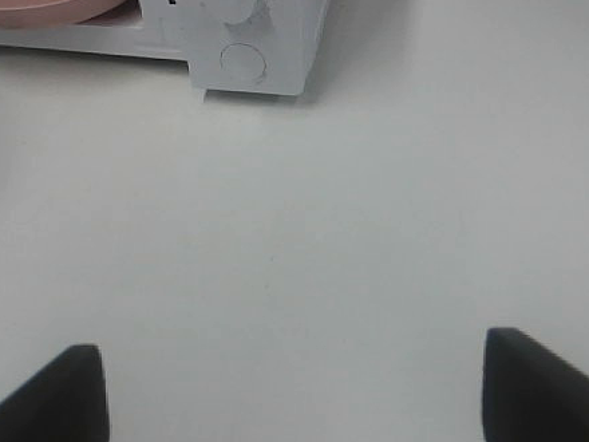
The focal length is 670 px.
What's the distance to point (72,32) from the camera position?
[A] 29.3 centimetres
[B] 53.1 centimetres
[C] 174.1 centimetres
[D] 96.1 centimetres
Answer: B
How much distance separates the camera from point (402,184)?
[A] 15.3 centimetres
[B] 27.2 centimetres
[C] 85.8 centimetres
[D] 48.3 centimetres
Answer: D
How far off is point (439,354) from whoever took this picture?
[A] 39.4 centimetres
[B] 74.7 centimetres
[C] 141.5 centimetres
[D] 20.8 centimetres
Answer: A
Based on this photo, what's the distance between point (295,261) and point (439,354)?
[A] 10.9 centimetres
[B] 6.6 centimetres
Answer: A
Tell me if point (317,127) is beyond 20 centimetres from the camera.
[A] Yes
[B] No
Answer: A
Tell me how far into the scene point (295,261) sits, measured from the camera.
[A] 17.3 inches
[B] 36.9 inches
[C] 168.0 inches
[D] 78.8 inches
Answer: A
